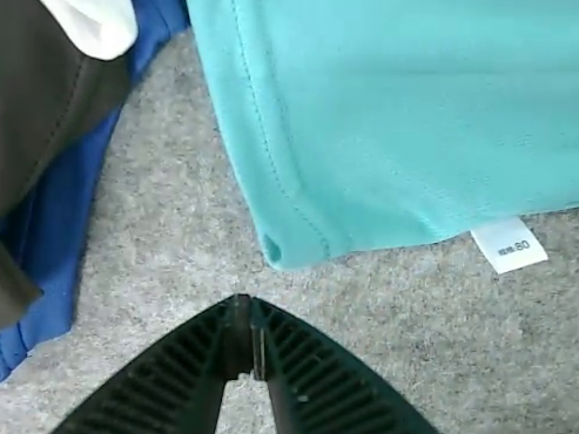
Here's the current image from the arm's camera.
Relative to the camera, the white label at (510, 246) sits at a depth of 17.5 cm.
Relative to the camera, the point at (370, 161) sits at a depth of 16.4 cm.
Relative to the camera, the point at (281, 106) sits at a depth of 15.8 cm.
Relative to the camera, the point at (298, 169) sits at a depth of 16.5 cm.
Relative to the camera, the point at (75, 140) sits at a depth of 14.2 cm.
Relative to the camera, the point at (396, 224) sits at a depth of 17.0 cm.
